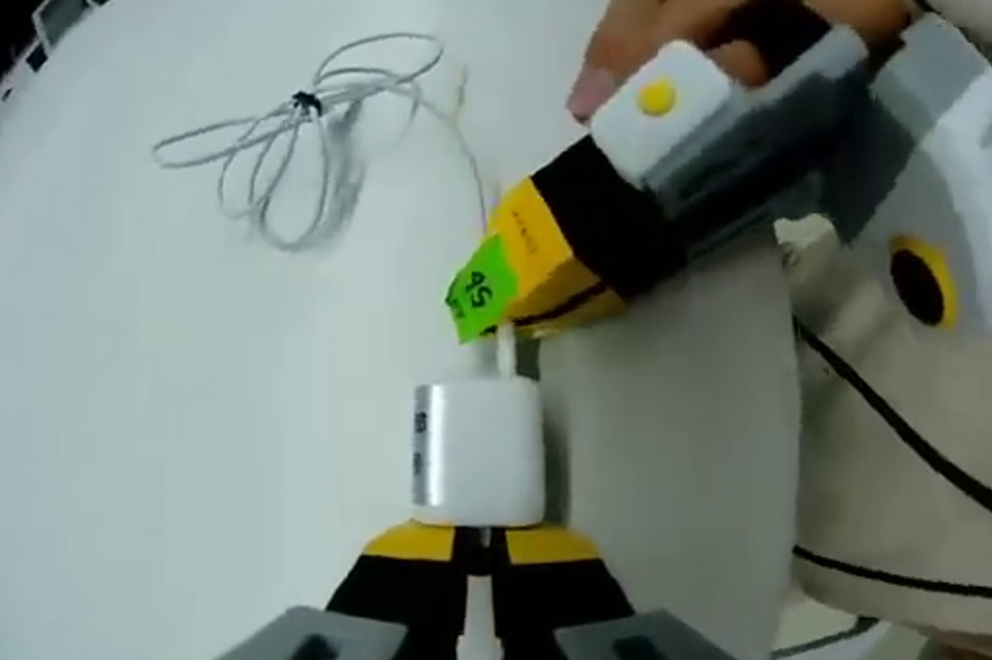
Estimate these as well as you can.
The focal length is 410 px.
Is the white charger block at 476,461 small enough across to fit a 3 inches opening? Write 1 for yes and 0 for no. 1
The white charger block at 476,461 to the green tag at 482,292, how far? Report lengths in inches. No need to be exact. 2
